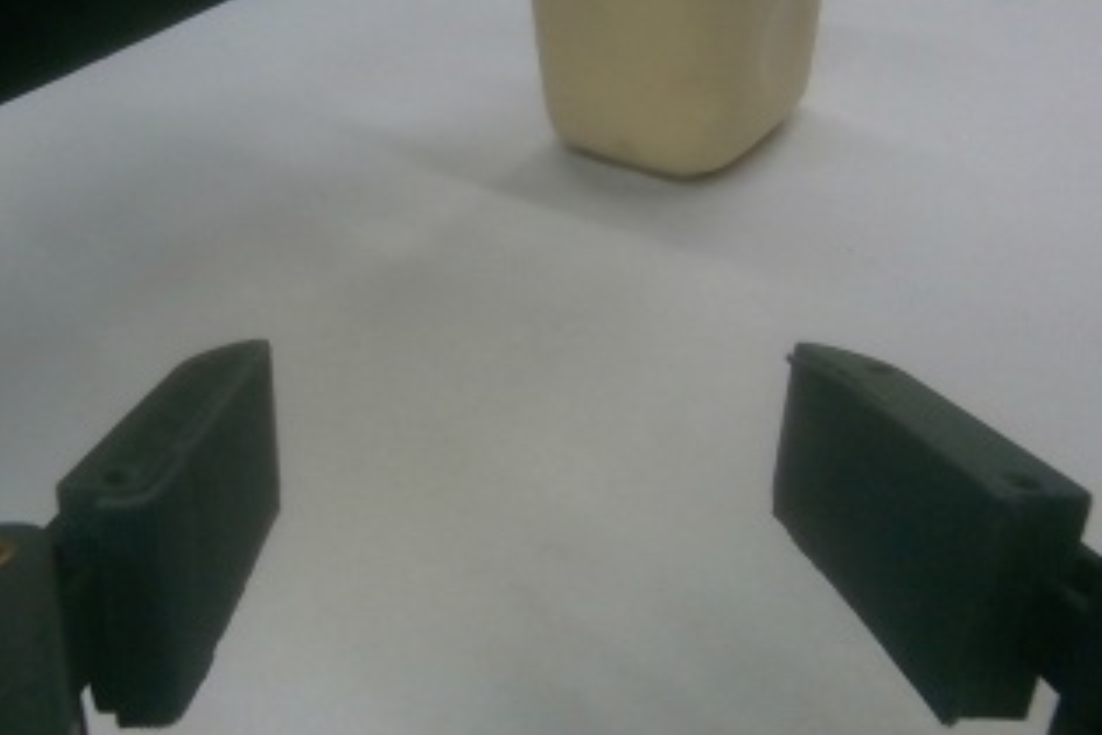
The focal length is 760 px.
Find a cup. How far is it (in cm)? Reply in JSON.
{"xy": [676, 36], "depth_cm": 24.0}
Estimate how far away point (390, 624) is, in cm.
17.1
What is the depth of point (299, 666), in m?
0.168
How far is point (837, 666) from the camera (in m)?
0.148
